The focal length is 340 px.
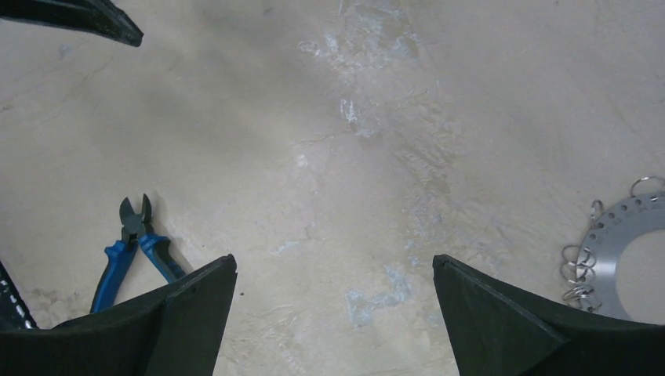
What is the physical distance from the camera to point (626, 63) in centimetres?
28.7

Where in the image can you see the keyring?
(602, 251)

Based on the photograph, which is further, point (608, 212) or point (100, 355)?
point (608, 212)

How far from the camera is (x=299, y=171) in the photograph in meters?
0.310

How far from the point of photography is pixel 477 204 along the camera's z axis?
285mm

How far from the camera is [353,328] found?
11.10 inches

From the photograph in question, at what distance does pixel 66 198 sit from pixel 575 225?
471 millimetres

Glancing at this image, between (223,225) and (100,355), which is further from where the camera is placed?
(223,225)

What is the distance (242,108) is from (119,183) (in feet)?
0.472

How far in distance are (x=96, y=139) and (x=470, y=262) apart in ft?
1.249

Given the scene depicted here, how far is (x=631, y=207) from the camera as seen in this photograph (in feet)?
0.879

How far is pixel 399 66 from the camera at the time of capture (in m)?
0.314

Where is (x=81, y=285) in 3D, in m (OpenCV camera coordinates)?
(-0.247, 0.089, 0.322)

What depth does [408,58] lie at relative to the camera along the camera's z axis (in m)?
0.314

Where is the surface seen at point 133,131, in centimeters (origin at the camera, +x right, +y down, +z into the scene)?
(-20.7, -6.1, 34.2)

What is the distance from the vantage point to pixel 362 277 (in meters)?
0.288

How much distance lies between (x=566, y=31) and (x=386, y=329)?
0.995 feet

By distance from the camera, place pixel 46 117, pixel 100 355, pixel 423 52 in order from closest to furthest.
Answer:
pixel 100 355 → pixel 423 52 → pixel 46 117
